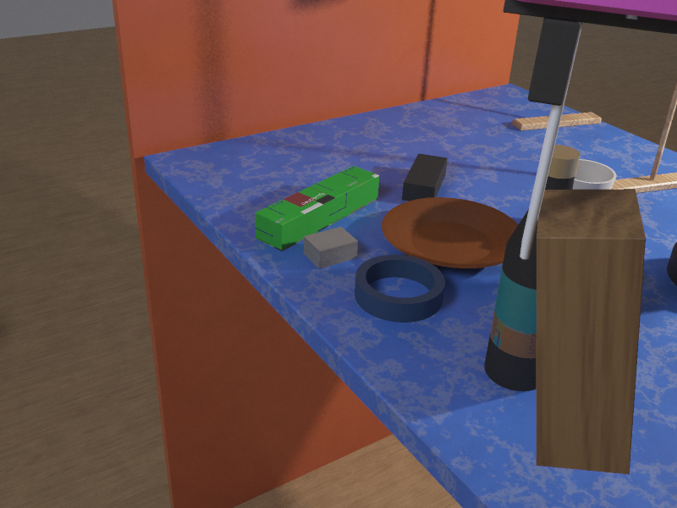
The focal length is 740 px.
In three-dimensional space, how far apart are the plate seen at 449,232 and the block seen at 330,247? Tell me briefly. About 174 millimetres apart.
Distance from the spot at 268,186 to the box seen at 316,207? Tell me briefly. Straight line: 151 millimetres.
How much further from the lens than the spot at 571,47 is the block seen at 330,247? Answer in a sentence. I'd say 564 millimetres.
Which is closer to the camera if you compare the spot at 217,306 and the box seen at 316,207? Tell me briefly. The box seen at 316,207, I think.
